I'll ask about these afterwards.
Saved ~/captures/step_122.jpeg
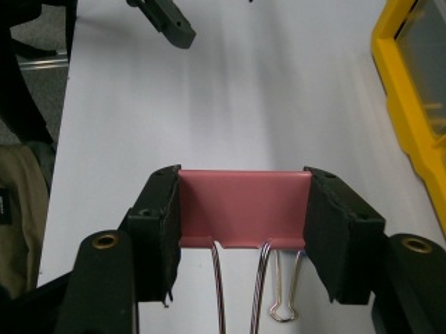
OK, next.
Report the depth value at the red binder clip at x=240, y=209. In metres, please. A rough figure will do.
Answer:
0.09 m.
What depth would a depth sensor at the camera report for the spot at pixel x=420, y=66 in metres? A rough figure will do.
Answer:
0.26 m.
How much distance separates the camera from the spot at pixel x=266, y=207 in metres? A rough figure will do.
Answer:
0.09 m.
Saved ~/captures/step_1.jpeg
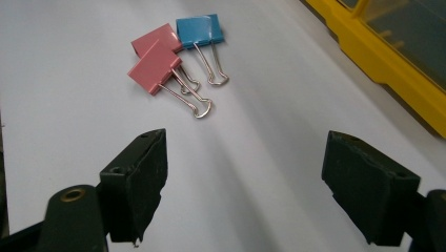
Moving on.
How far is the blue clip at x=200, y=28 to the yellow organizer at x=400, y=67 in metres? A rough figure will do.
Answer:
0.18 m.
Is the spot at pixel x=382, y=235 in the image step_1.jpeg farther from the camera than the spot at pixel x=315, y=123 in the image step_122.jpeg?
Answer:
No.
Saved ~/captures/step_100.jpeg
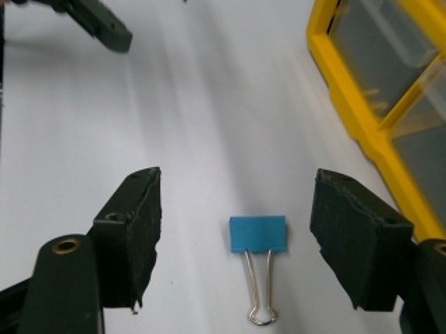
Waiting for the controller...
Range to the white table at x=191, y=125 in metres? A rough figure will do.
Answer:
0.29 m.
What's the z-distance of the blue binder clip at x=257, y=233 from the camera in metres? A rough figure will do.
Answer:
0.23 m.
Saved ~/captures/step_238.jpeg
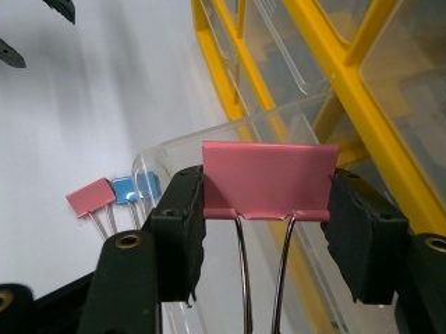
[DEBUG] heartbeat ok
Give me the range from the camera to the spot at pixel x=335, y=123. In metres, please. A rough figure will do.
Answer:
0.16 m.
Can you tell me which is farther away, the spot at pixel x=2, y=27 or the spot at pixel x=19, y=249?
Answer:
The spot at pixel x=2, y=27.
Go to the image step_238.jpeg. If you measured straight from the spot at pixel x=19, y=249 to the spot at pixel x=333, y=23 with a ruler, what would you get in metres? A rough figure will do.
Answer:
0.34 m.
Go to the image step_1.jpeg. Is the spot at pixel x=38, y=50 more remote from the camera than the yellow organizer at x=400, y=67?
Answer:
Yes.
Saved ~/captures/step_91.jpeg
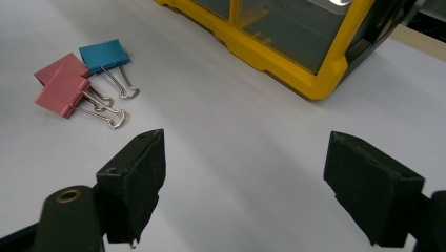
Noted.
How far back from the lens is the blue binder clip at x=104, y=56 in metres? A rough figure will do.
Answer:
0.25 m.
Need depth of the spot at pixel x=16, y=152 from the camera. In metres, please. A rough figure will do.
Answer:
0.20 m.
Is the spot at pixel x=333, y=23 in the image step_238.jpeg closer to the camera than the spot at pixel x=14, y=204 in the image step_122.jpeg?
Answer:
Yes.
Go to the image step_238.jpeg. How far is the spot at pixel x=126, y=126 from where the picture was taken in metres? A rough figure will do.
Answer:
0.36 m.
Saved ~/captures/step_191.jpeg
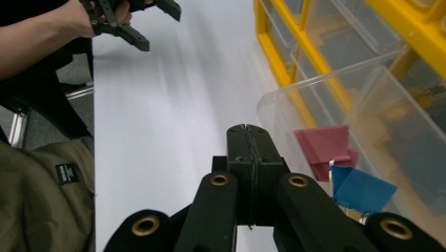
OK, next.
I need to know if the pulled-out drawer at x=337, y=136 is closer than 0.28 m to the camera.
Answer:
Yes.
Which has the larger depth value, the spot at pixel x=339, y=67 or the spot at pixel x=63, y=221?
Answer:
The spot at pixel x=63, y=221.
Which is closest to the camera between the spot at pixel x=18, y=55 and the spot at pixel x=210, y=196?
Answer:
The spot at pixel x=210, y=196.
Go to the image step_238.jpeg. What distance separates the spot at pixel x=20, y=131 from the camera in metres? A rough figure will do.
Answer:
0.36 m.
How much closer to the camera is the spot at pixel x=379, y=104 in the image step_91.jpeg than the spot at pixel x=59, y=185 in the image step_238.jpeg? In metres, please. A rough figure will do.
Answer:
0.09 m.
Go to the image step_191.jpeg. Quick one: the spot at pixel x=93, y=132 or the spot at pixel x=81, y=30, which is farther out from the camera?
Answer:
The spot at pixel x=93, y=132.
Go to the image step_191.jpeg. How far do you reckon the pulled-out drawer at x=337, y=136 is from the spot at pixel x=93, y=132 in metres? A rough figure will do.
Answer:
1.29 m.
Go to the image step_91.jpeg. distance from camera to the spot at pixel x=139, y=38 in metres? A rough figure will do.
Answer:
0.29 m.
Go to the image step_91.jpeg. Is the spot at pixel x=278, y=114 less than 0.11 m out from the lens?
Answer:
No.
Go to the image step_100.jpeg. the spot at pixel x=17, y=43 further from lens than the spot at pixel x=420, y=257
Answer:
Yes.
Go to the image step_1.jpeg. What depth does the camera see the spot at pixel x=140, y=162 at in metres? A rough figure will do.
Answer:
0.07 m.
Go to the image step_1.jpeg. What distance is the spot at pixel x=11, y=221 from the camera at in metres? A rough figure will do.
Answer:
0.17 m.
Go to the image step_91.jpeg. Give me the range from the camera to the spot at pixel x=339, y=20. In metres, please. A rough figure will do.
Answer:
0.18 m.
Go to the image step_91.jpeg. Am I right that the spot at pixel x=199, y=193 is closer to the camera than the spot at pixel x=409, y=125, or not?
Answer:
Yes.
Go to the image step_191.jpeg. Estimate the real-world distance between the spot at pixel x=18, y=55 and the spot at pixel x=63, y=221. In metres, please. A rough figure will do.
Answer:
0.28 m.
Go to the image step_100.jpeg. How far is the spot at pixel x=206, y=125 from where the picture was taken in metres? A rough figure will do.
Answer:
0.29 m.
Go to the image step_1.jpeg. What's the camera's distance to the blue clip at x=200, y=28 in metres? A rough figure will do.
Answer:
0.22 m.
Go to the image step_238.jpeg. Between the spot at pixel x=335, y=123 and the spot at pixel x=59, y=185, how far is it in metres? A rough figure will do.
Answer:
0.30 m.
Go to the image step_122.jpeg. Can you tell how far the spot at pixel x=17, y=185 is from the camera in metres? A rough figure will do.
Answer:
0.35 m.
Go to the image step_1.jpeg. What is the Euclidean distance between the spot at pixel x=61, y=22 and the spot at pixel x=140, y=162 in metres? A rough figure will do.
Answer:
0.28 m.
